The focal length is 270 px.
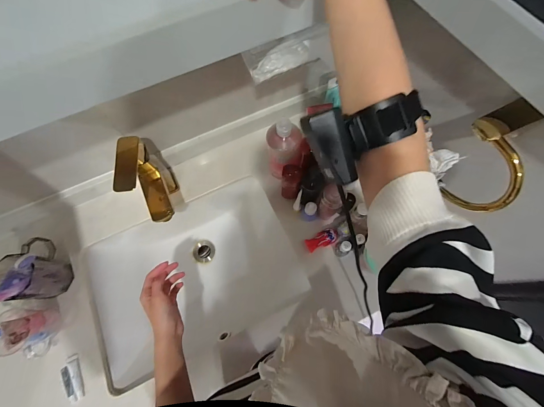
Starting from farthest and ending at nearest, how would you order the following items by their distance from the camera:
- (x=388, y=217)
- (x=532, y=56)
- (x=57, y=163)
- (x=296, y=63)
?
(x=57, y=163) → (x=296, y=63) → (x=532, y=56) → (x=388, y=217)

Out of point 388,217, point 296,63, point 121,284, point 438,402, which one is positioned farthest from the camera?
point 121,284

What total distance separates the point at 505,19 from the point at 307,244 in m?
0.456

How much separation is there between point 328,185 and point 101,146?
45.5cm

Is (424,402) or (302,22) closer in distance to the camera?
(424,402)

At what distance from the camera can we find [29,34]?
287 millimetres

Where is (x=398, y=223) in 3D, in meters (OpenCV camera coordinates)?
(0.097, 0.015, 0.206)

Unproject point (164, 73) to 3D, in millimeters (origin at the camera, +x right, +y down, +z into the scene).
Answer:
(-124, -151, 306)

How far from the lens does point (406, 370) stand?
0.568ft

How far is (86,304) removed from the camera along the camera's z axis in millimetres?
573

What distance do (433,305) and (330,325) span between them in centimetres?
9.6

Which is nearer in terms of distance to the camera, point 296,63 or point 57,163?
point 296,63

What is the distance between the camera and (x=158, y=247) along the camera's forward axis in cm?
72.0

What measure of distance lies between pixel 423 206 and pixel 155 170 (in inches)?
19.00

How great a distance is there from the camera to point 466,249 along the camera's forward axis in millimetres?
204

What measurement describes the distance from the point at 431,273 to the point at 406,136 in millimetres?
111

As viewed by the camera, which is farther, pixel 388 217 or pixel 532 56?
pixel 532 56

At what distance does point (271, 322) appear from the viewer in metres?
0.568

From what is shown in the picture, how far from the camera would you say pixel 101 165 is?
0.570 metres

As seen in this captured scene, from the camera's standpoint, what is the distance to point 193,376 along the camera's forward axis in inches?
19.37

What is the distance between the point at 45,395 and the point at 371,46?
29.27 inches

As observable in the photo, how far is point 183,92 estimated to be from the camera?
518 mm

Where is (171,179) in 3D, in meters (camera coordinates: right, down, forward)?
(-0.234, -0.057, 0.629)
